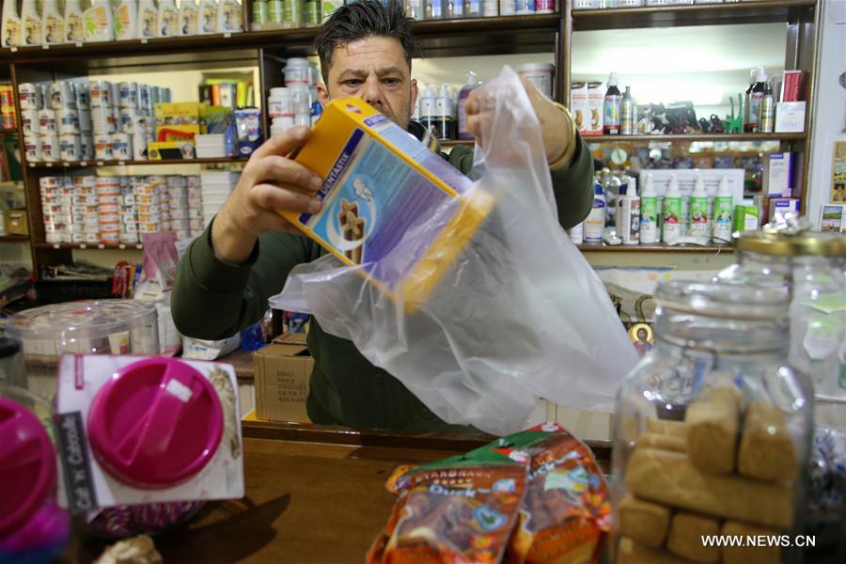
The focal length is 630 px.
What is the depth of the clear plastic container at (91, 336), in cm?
76.7
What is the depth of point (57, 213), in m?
2.846
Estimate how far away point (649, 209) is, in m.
2.393
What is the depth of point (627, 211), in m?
2.408
